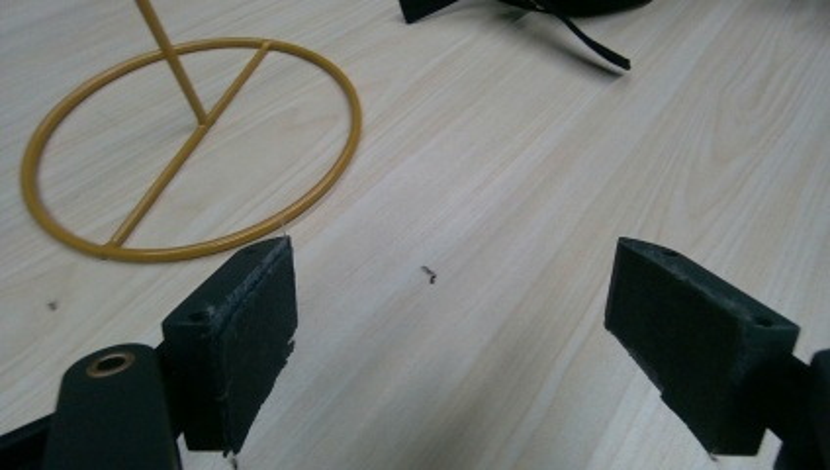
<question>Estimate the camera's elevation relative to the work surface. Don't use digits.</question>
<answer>fifteen centimetres</answer>
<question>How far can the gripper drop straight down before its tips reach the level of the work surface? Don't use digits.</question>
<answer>five centimetres</answer>
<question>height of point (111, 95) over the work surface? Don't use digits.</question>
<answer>zero centimetres</answer>
